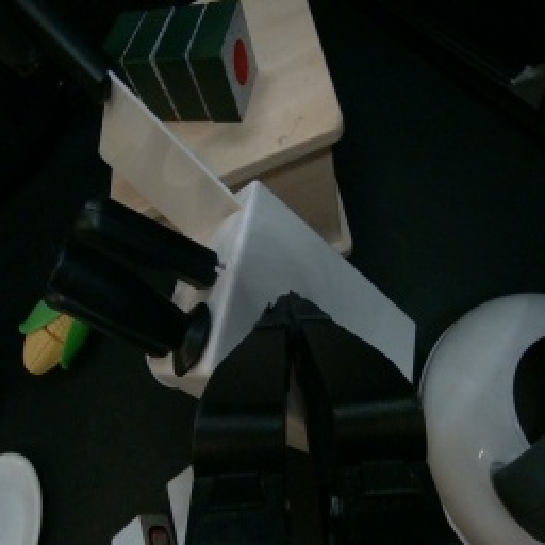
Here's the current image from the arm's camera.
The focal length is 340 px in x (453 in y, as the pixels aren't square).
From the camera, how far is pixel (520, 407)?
Its depth is about 0.157 m.
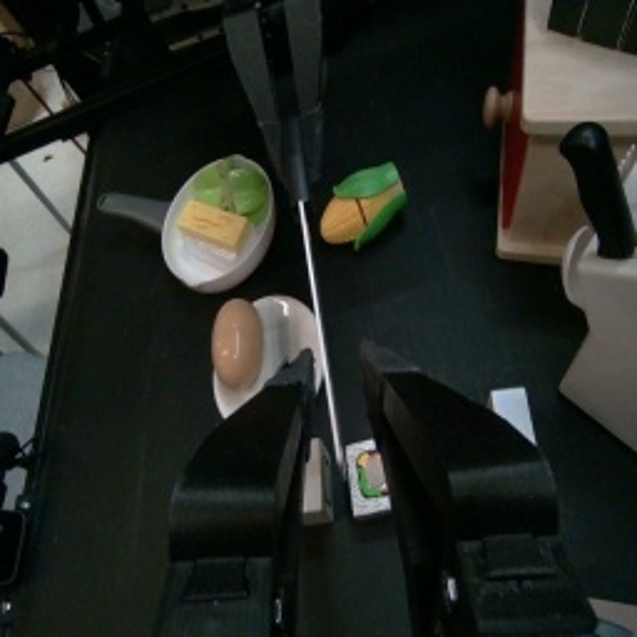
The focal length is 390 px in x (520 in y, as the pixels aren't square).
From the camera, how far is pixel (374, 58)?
Its depth is about 0.488 m.
